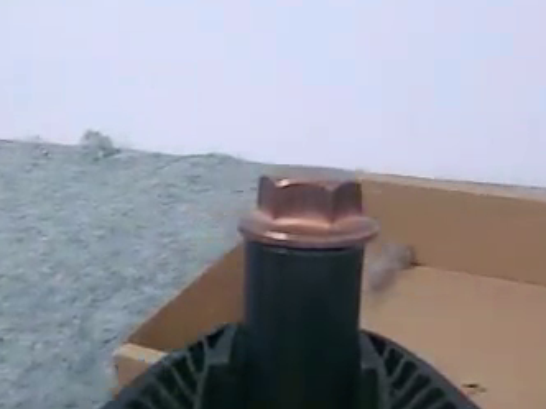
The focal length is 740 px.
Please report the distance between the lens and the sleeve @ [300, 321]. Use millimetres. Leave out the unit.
107

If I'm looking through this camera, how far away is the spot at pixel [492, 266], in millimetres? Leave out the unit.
324

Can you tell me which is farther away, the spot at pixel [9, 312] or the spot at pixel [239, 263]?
spot at pixel [9, 312]

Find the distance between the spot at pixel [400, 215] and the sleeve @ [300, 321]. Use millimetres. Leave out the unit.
235

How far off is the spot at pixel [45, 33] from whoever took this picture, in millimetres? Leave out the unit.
566

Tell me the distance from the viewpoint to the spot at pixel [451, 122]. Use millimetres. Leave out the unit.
443

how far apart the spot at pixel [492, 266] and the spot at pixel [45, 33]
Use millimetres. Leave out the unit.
391

